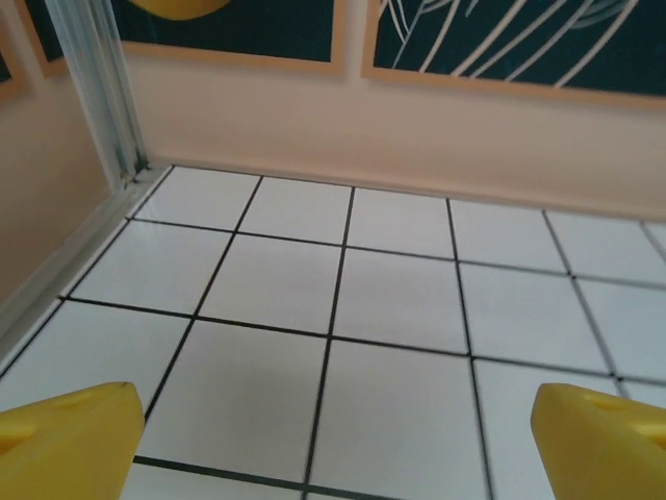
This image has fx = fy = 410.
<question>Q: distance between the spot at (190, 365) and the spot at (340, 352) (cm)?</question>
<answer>About 10.0 centimetres.</answer>
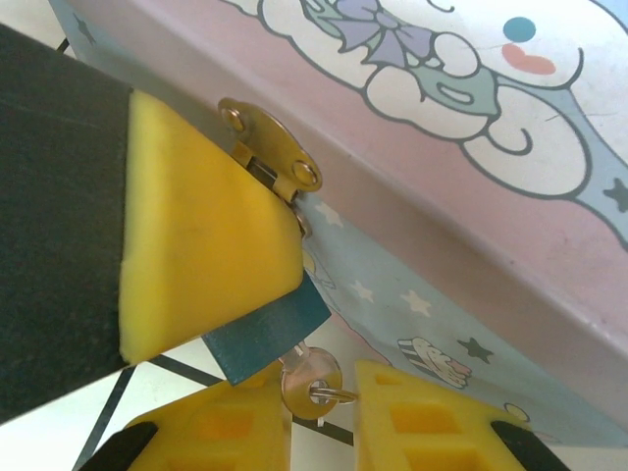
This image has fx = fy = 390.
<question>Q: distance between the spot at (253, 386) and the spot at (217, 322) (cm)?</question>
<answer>About 3.1 centimetres.</answer>
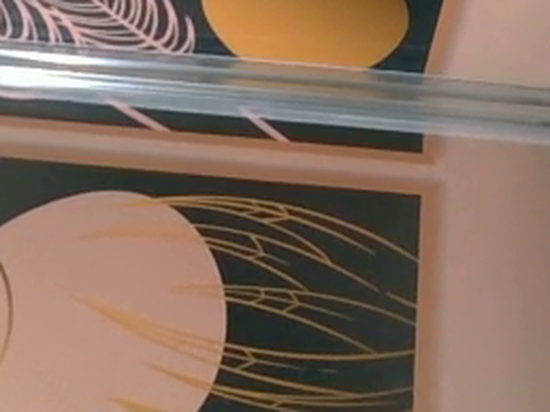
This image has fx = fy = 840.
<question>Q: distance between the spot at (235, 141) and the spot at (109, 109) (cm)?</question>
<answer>About 12.6 centimetres.</answer>
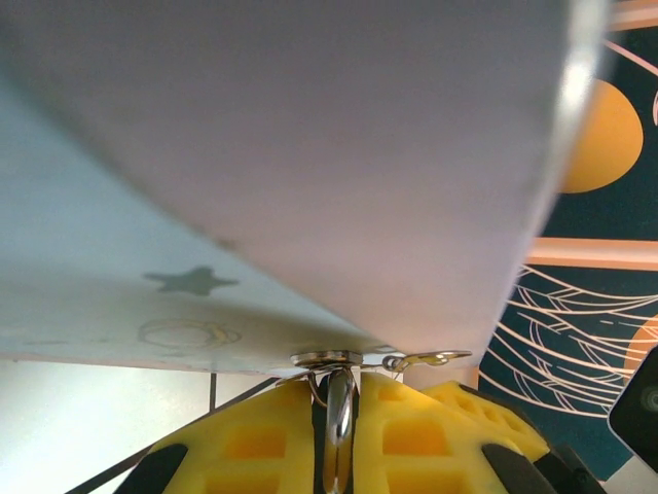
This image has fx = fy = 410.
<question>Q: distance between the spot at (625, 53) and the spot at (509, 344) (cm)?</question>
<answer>About 46.0 centimetres.</answer>
